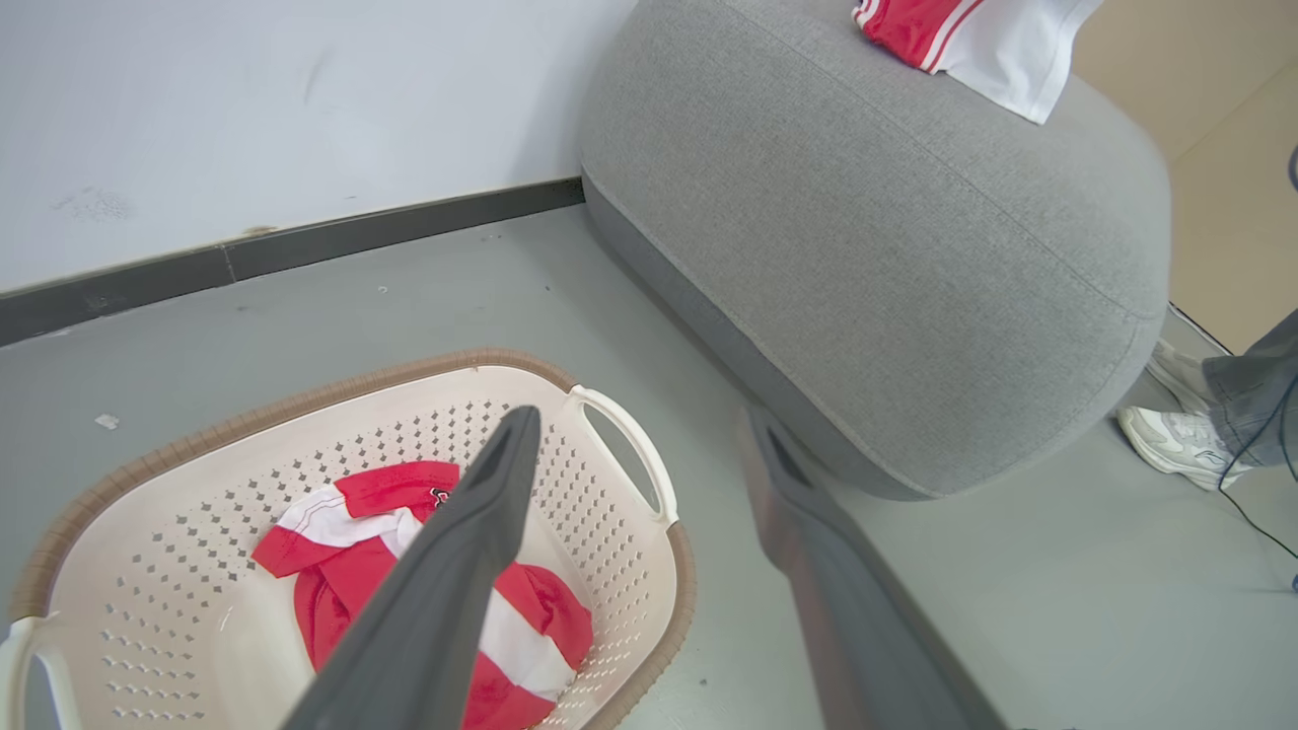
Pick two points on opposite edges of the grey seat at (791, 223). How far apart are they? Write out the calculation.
True size: about 55.2 cm
Edges: (582, 154), (1152, 344)
Size in pixels = sqrt((1152 - 582)^2 + (344 - 154)^2) = 601 px
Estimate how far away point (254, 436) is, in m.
0.267
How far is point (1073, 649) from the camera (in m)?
0.573
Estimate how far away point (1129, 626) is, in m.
0.623
